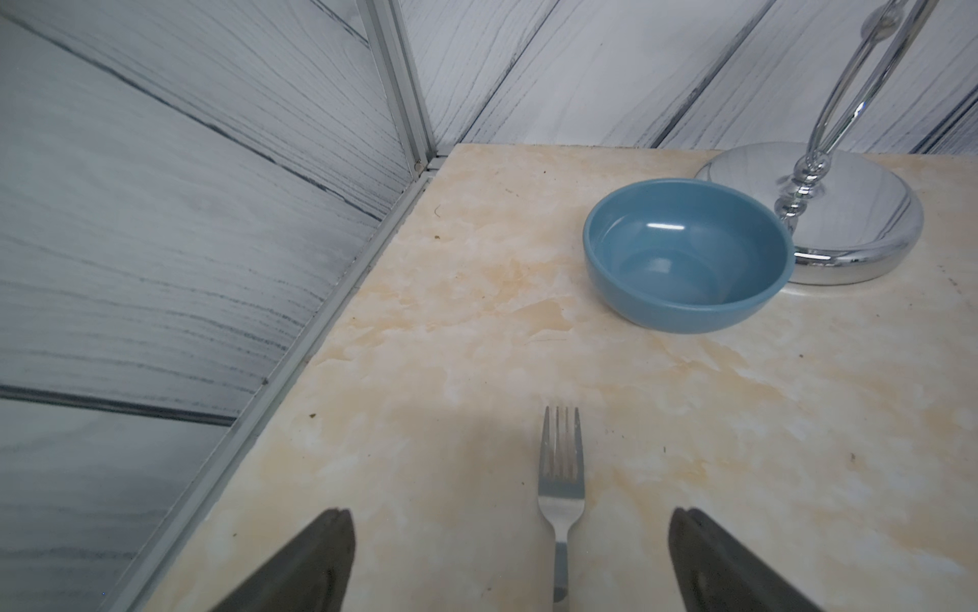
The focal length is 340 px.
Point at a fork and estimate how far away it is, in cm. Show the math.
Position in the image: (560, 478)
Opposite edges: (539, 508), (583, 508)
Apparent size = 583 - 539 = 44 px
Actual size ≈ 2.1 cm
Depth = focal length * actual size / apparent size = 340 * 2.1 / 44 = 16.2 cm
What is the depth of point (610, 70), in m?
0.324
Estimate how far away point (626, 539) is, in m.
0.158
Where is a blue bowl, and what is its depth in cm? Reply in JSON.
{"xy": [687, 254], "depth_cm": 24.2}
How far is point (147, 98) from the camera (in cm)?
19.9
